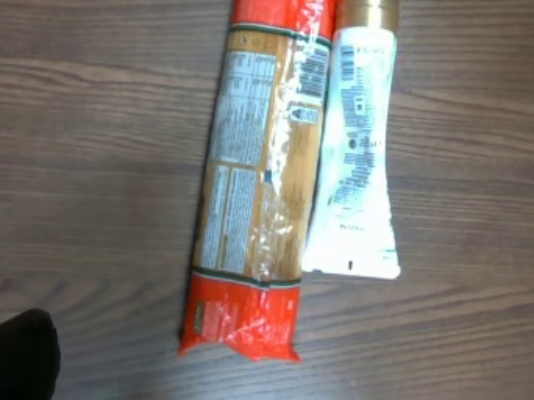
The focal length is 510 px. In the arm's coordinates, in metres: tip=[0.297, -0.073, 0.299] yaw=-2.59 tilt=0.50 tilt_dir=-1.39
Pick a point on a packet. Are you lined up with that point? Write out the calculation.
Packet: at (259, 175)
Where the gripper would land: (237, 211)
Gap right in the image ≈ 0.015 m
Gap up in the image ≈ 0.025 m
Image right, in the arm's axes = (cos(yaw), sin(yaw)) = (cos(-2.59), sin(-2.59)) = (-0.852, -0.524)
Image up, in the arm's axes = (-sin(yaw), cos(yaw)) = (0.524, -0.852)
Move = gap right · image right + gap up · image up = 0.015 · (-0.852, -0.524) + 0.025 · (0.524, -0.852) = (0.000, -0.029) m
New position = tip + move = (0.297, -0.073) + (0.000, -0.029) = (0.297, -0.102) m
Length of the move = √(0.000² + (-0.029)²) = 0.029 m
Lined up (within 0.02 m)? 0.029 ≥ 0.02, so no
